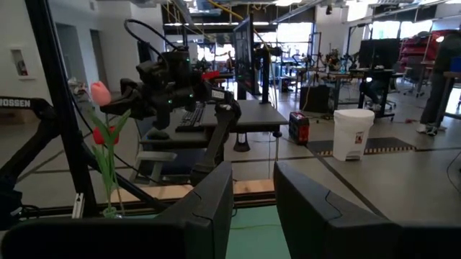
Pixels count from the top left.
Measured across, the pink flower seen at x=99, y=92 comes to 0.031 m.
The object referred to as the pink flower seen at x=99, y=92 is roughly 0.044 m long.
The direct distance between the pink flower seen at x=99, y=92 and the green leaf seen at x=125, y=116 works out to 0.062 m.
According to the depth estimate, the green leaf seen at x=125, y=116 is 0.461 m from the camera.
